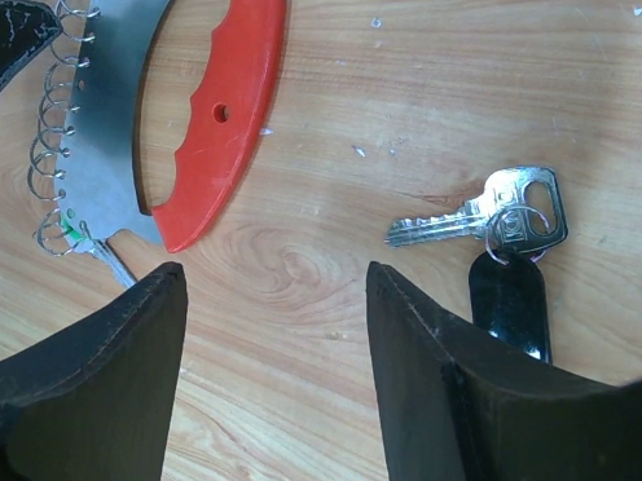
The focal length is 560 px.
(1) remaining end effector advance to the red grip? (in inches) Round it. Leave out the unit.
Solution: 3
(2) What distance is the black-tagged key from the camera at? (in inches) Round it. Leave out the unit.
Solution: 6
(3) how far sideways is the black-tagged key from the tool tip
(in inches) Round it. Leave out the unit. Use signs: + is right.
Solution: 3
